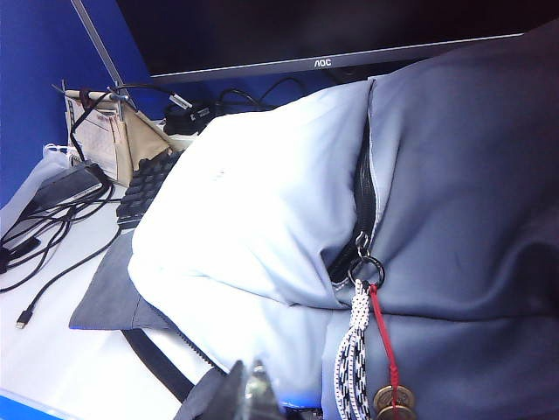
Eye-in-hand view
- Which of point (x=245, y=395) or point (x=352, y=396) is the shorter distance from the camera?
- point (x=245, y=395)
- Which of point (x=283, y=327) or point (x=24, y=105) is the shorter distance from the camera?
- point (x=283, y=327)
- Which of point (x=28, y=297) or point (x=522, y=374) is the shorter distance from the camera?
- point (x=522, y=374)
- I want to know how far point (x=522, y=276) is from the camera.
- 9 inches
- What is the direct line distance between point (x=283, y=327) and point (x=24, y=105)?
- 27 inches
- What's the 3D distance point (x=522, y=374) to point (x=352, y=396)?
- 4 inches
